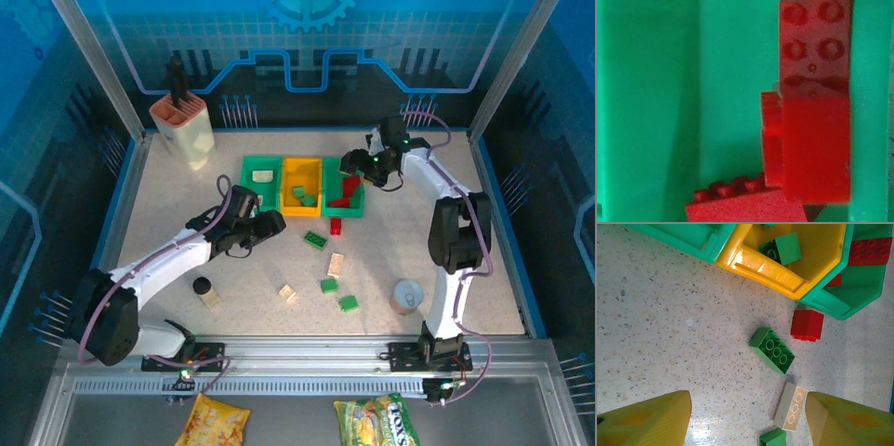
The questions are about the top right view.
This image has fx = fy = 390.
Operator: In this picture, how far from the camera is the red-filled bin seen at (x=645, y=75)?
Robot: 182 millimetres.
Operator: In this picture, how far from the camera is the surface at (x=667, y=178)?
Robot: 204 millimetres.
Operator: In this picture, how far from the camera is the surface at (x=614, y=86)?
Robot: 165 millimetres.
